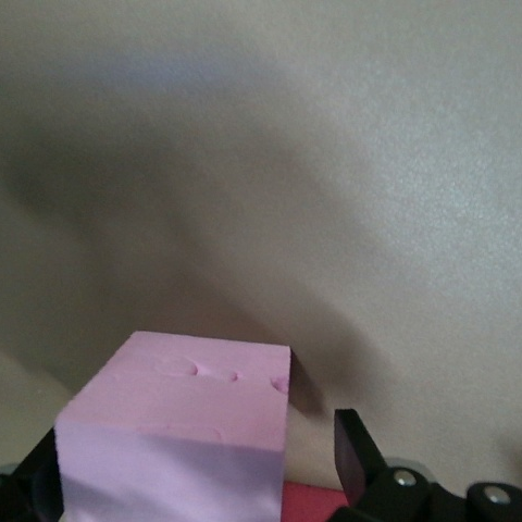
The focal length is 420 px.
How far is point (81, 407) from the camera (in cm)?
11.0
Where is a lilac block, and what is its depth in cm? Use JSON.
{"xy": [173, 437], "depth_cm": 10.1}
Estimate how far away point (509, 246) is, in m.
0.14
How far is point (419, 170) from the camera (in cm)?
13.5
